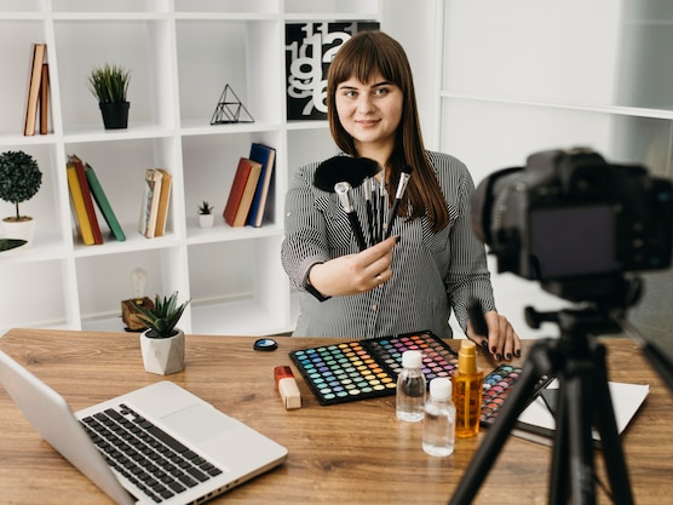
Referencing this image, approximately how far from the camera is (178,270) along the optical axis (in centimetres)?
313

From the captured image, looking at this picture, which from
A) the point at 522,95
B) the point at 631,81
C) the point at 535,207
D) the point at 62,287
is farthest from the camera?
the point at 62,287

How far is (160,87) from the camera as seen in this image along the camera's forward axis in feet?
10.0

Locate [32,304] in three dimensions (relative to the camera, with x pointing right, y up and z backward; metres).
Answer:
(-1.42, -0.24, -3.34)

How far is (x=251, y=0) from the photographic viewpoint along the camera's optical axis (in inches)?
124

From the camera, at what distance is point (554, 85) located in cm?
257

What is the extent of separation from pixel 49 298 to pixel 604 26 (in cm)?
262

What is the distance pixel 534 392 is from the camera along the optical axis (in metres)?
1.29

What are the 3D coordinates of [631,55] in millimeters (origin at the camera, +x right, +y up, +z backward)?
(900, 603, -2223)

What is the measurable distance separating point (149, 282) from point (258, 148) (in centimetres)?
88

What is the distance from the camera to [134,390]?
1381 millimetres

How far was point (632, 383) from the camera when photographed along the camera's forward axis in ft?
4.64

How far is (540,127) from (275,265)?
1.33m

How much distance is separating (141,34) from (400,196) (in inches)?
86.5

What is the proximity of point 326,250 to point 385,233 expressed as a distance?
22 centimetres

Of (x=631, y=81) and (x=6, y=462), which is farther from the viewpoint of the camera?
(x=631, y=81)

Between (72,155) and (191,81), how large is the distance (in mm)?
675

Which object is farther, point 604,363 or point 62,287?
point 62,287

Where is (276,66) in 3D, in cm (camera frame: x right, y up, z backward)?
(-25, 79, -304)

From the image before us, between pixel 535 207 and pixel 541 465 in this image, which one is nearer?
pixel 535 207

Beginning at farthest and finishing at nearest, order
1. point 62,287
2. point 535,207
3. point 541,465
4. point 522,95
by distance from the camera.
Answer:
1. point 62,287
2. point 522,95
3. point 541,465
4. point 535,207

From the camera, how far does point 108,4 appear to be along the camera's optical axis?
3135 millimetres

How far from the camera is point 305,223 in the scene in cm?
180
